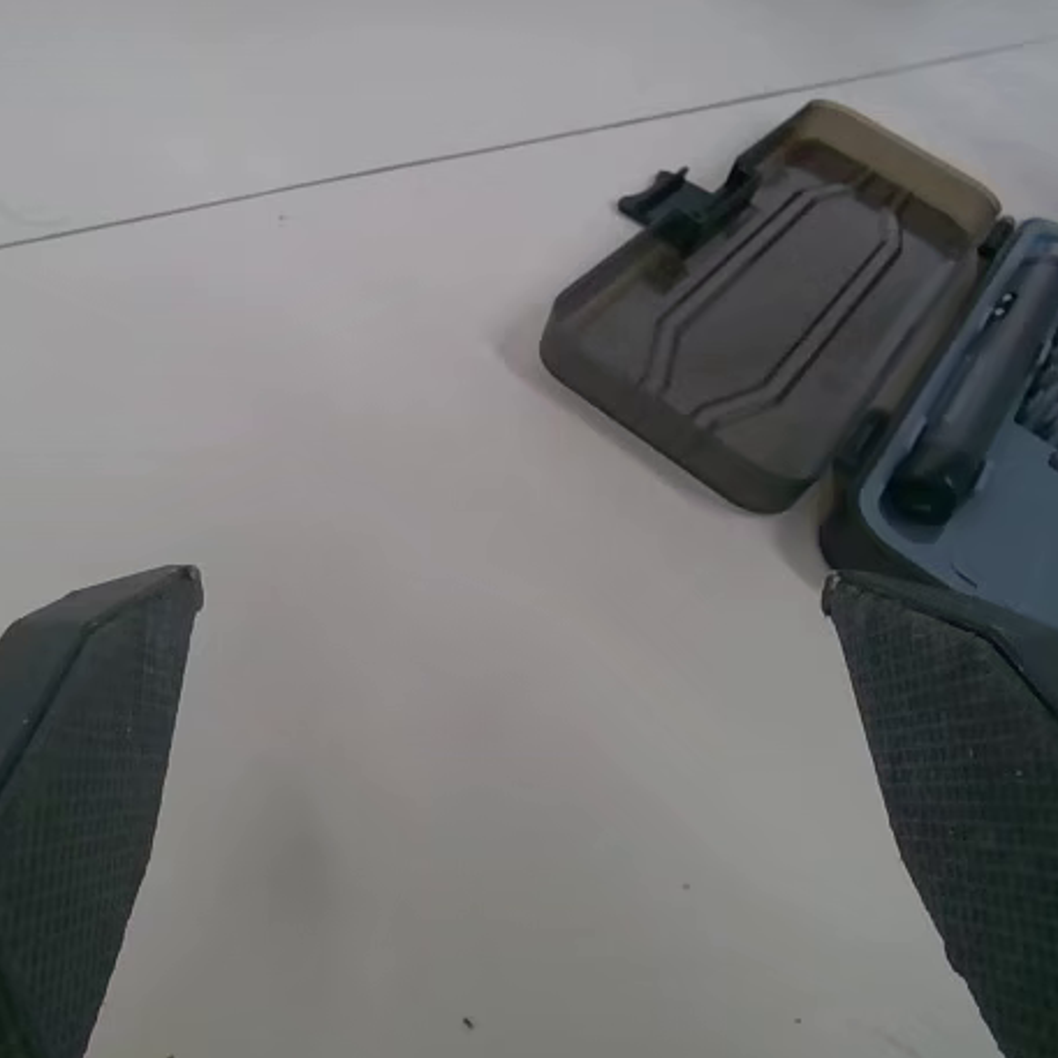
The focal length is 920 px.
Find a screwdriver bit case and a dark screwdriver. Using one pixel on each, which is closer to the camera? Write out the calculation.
Screwdriver bit case: pixel (783, 334), depth ≈ 26.4 cm
Dark screwdriver: pixel (936, 478), depth ≈ 21.5 cm
Depths: 21.5 < 26.4
Closer: dark screwdriver
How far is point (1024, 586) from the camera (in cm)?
21.6
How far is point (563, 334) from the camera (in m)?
0.234
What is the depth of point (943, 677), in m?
0.080
